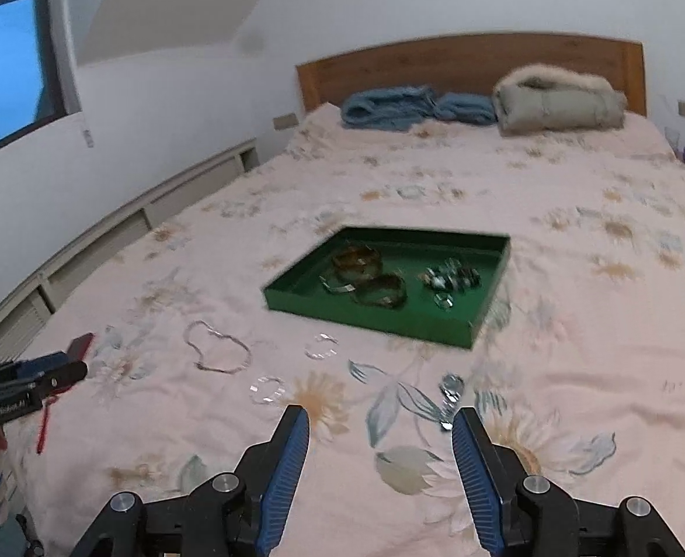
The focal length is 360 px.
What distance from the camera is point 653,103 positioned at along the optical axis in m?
1.164

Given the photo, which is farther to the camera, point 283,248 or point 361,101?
point 361,101

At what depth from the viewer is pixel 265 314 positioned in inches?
19.97

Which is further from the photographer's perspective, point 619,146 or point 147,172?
point 147,172

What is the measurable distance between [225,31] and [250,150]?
87.1 centimetres

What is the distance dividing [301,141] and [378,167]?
65.0 cm

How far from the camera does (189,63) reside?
5.447 ft

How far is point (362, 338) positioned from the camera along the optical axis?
0.408 m

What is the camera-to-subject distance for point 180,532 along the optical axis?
5.9 cm

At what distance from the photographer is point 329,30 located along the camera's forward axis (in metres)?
1.698

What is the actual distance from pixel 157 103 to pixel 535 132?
175.5cm

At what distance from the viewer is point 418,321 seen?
14.70 inches

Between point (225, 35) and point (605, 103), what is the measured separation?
2.129 meters

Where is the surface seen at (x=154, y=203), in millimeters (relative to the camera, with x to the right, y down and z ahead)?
(-949, -395, 1616)

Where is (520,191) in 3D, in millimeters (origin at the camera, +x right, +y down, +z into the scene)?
(380, -200, 705)

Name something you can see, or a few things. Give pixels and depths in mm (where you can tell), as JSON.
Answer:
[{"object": "silver necklace", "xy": [215, 349]}, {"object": "green tray", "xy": [315, 299], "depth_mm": 450}]

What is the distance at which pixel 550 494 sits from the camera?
60mm

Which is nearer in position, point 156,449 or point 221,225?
point 156,449
